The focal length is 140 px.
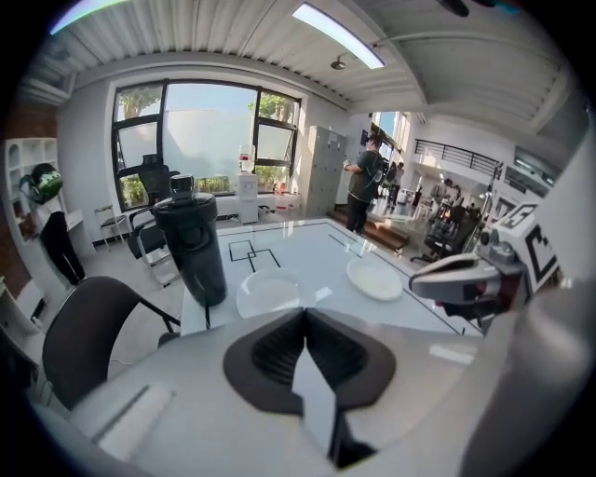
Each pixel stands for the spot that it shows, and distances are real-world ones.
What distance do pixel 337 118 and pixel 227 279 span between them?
388.8cm

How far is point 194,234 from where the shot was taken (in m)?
0.148

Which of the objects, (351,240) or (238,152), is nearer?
(351,240)

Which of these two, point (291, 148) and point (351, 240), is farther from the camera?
point (291, 148)

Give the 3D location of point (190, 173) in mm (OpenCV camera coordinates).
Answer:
(-1950, -1122, 1936)

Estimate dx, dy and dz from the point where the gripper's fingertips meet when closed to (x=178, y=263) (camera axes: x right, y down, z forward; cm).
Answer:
(-18.3, -1.8, 4.8)

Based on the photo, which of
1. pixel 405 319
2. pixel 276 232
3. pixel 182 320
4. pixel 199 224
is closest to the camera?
pixel 199 224

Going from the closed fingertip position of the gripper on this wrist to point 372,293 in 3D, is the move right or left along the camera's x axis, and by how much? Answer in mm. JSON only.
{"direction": "right", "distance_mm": 151}

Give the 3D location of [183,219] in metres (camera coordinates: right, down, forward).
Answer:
(-0.134, -0.021, 0.131)

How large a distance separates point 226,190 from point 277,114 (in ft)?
6.209

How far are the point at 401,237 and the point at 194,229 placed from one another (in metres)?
2.831

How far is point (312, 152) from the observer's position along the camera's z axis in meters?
2.394

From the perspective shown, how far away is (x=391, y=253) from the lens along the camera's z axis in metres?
2.009

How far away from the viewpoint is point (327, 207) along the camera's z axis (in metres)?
3.170

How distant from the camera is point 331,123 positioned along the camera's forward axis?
2654mm

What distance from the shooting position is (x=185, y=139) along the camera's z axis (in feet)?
5.346

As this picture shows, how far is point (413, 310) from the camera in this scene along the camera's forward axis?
0.250 meters

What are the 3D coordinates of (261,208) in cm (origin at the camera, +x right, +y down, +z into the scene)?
(-78.6, -57.1, 259.4)

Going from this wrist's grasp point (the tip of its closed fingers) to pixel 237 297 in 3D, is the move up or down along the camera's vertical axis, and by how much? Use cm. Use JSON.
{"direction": "down", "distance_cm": 6.3}

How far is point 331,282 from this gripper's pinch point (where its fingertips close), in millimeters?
223

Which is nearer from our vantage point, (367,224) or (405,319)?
(405,319)

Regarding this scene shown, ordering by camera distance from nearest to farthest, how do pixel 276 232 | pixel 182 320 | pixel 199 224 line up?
pixel 199 224, pixel 182 320, pixel 276 232

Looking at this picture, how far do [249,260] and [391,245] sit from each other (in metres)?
2.396

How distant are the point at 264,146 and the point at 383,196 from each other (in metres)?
4.709

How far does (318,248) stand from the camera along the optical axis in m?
0.447

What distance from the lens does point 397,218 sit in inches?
123.84

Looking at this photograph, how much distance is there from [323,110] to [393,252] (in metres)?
3.219
